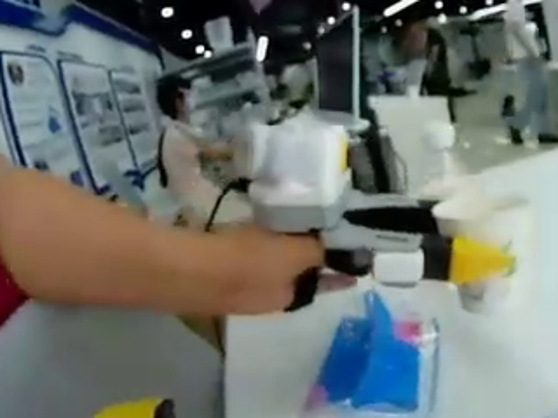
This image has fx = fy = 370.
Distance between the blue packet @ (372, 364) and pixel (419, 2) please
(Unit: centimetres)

around 571.9 cm

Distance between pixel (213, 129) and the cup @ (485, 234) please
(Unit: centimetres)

around 504.4 cm

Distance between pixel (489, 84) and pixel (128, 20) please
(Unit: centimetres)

around 486.3 cm

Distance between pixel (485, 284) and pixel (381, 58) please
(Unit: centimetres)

around 524.4 cm

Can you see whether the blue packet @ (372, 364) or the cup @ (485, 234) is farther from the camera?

the blue packet

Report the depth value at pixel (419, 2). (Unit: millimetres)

around 4610 mm

